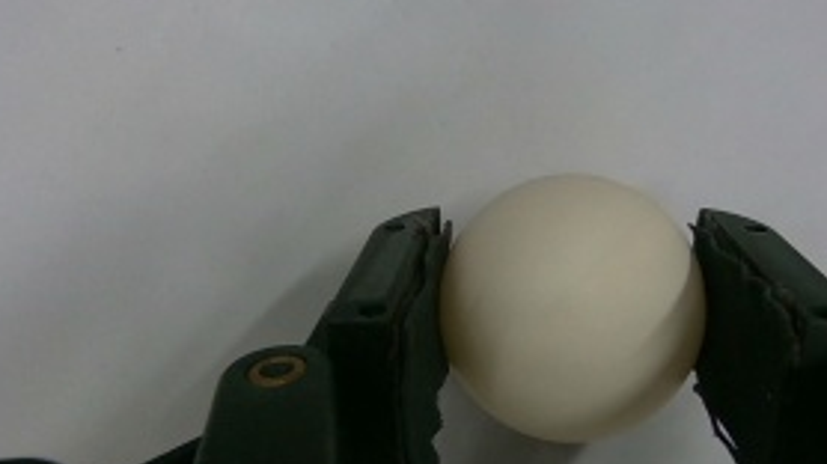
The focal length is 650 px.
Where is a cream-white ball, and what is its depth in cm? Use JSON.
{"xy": [569, 304], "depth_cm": 7.3}
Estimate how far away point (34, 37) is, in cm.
13.4
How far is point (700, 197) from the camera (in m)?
0.134
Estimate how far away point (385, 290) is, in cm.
7.4
